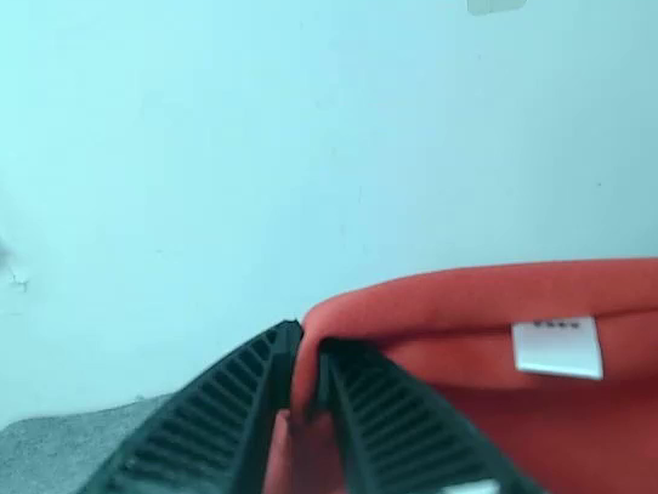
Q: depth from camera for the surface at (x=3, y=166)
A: about 534 mm
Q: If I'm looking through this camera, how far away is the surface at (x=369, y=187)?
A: about 571 mm
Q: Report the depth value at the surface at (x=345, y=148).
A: about 550 mm
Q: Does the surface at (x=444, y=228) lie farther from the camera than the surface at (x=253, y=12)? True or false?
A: true
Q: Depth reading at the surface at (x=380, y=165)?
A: about 561 mm
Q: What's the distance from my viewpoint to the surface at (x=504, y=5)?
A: about 500 mm
